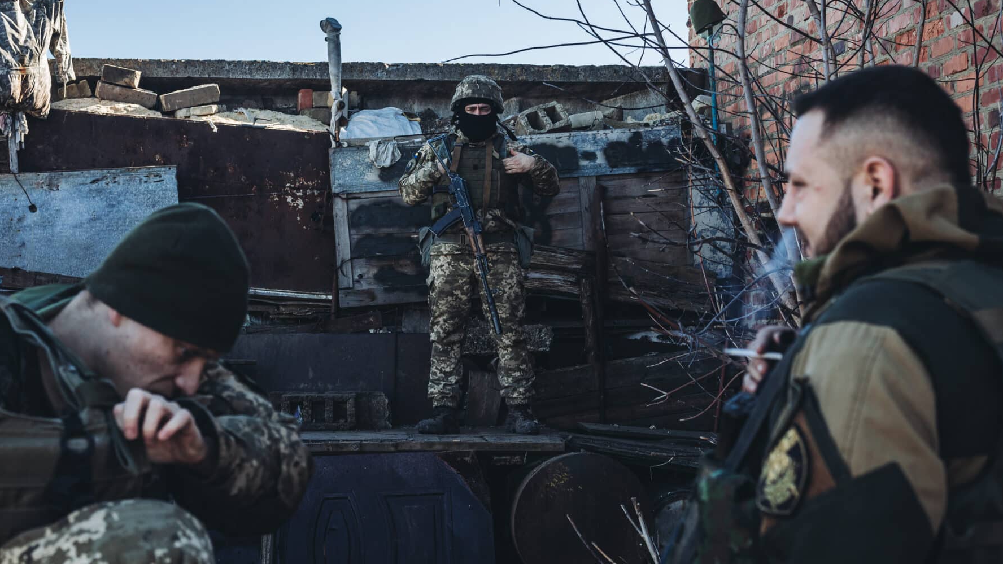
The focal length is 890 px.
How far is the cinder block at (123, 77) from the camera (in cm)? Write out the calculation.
Opposite edges: (101, 71), (140, 80)
True size ≈ 32.5 cm
Size in pixels = √((140 - 101)² + (80 - 71)²) = 40 px
Depth = focal length × true size / size in pixels = 890 × 32.5 / 40 = 723.1 cm
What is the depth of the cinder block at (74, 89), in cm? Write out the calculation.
Opposite edges: (56, 91), (91, 88)
True size ≈ 28.0 cm
Size in pixels = √((91 - 56)² + (91 - 88)²) = 35 px
Depth = focal length × true size / size in pixels = 890 × 28.0 / 35 = 712.0 cm
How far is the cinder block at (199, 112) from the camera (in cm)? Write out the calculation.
Opposite edges: (174, 114), (220, 108)
True size ≈ 38.2 cm
Size in pixels = √((220 - 174)² + (114 - 108)²) = 46 px
Depth = focal length × true size / size in pixels = 890 × 38.2 / 46 = 739.1 cm
